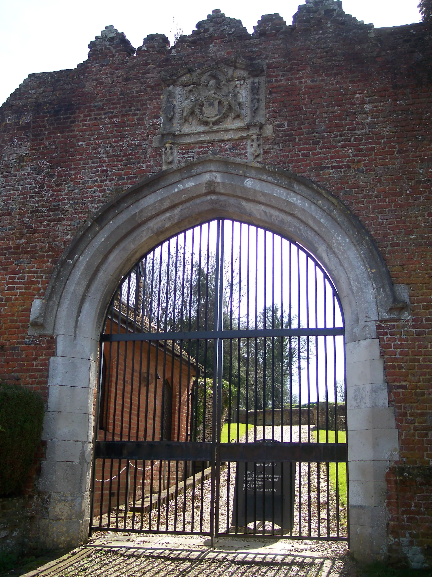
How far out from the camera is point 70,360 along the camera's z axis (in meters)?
6.89

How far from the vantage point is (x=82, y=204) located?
749cm

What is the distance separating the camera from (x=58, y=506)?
6.39 metres

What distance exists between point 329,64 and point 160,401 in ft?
24.9

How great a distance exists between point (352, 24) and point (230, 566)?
7128 millimetres

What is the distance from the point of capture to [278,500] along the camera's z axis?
295 inches

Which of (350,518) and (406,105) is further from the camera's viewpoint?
(406,105)

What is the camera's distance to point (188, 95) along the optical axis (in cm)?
762

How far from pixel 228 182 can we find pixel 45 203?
2677 millimetres

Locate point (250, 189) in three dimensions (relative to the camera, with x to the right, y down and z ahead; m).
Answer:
(0.46, -1.32, 7.07)

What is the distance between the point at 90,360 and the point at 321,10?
5.88 m

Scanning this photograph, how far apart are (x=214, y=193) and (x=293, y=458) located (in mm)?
3588

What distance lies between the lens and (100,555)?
613 centimetres

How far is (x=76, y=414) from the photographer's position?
265 inches

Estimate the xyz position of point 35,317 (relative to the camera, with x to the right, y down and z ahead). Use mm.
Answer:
(-2385, 385, 7016)

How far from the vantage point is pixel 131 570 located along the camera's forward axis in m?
5.62

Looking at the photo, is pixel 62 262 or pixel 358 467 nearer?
pixel 358 467

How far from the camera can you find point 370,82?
7.14 m

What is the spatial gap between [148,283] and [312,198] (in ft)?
8.45

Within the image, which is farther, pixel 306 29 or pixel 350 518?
pixel 306 29

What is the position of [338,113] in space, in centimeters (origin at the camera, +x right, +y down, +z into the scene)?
(164, -235, 712)
